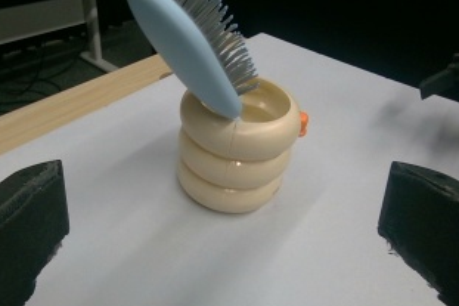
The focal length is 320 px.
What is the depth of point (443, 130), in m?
0.438
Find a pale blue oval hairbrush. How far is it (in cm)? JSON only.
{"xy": [177, 9], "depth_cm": 16.2}
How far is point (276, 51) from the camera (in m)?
0.587
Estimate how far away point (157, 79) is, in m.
0.520
